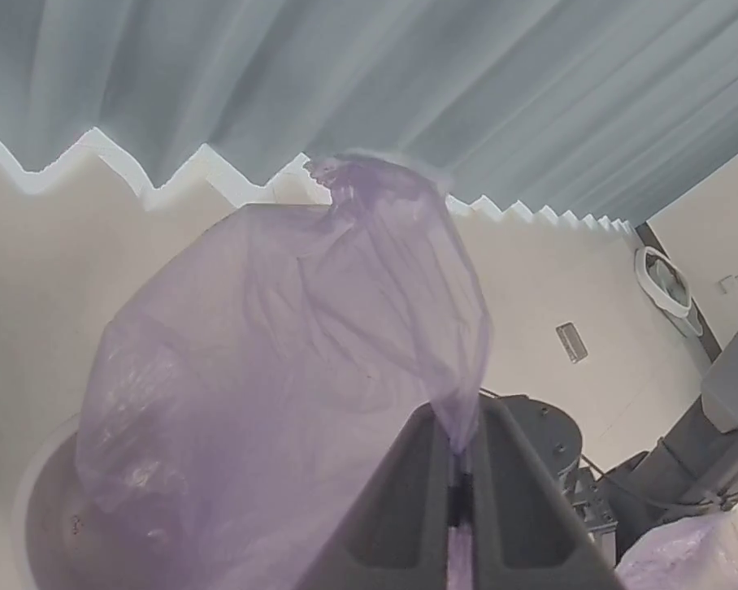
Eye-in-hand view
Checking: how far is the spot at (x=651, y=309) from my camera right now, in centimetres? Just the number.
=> 172.5
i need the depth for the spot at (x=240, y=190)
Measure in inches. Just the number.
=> 29.8
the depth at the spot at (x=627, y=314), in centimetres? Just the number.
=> 152.5
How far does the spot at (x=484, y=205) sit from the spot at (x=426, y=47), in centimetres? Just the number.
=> 71.5
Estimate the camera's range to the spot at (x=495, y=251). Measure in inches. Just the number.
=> 46.3
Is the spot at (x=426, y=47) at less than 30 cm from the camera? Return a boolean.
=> false
